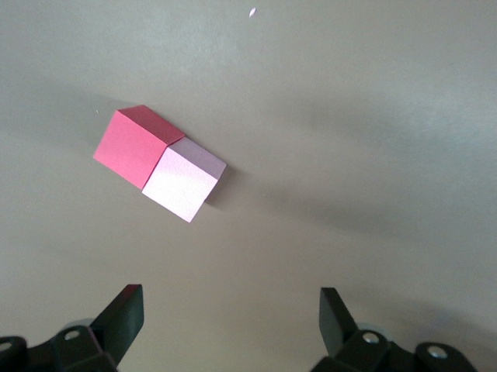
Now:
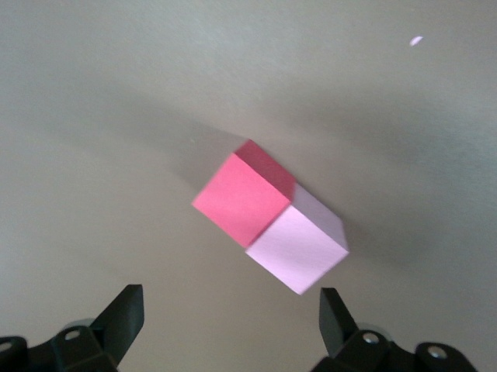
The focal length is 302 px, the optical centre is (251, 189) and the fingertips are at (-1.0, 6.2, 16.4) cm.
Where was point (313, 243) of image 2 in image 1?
[192, 176]
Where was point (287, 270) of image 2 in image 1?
[176, 202]
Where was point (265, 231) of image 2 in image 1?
[153, 171]
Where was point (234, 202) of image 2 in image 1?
[125, 151]
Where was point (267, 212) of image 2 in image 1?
[152, 156]
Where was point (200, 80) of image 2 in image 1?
[94, 58]
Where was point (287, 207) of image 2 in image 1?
[165, 149]
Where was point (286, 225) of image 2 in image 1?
[167, 164]
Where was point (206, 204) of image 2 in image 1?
[104, 155]
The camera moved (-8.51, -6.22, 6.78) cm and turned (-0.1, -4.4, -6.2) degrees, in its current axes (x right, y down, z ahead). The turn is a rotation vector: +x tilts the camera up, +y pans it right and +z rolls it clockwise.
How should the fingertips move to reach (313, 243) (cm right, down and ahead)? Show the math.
Match in image 1: (192, 176)
Lens distortion: small
Corrected for the turn = (192, 176) rotated by (0.1, 4.4, 6.2) degrees = (217, 171)
Disparity in x = 217 - 313 = -96 px
Pixels from centre = 217 - 251 = -34 px
Depth = (focal length * move right - pixels from centre * move ahead) / disparity = (302 * (-8.51) - (-34) * 6.78) / (-96) = (-2570.02 - (-230.52)) / (-96) = -2339.5 / (-96) = 24.4 cm
Right of the camera = (x - centre x) * depth / focal length = (313 - 251) * 24.4 / 302 = 5.0 cm
Down from the camera = (y - centre y) * depth / focal length = (243 - 189) * 24.4 / 302 = 4.4 cm
Offset = (right, down, depth) - fingertips = (5.0, 4.4, 24.4) - (-1.0, 6.2, 16.4) = (6.0, -1.8, 8.0) cm
Would the fingertips close on that exact spot? no
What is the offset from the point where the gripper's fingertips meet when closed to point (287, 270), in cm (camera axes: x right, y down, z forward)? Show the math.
Match in image 1: (176, 202)
Lens distortion: small
Corrected for the turn = (176, 202) rotated by (0.1, 4.4, 6.2) degrees = (199, 194)
Disparity in x = 199 - 287 = -88 px
Pixels from centre = 199 - 251 = -52 px
Depth = (focal length * move right - pixels from centre * move ahead) / disparity = (302 * (-8.51) - (-52) * 6.78) / (-88) = (-2570.02 - (-352.56)) / (-88) = -2217.46 / (-88) = 25.2 cm
Right of the camera = (x - centre x) * depth / focal length = (287 - 251) * 25.2 / 302 = 3.0 cm
Down from the camera = (y - centre y) * depth / focal length = (270 - 189) * 25.2 / 302 = 6.8 cm
Offset = (right, down, depth) - fingertips = (3.0, 6.8, 25.2) - (-1.0, 6.2, 16.4) = (4.0, 0.6, 8.8) cm
Would the fingertips close on that exact spot? no
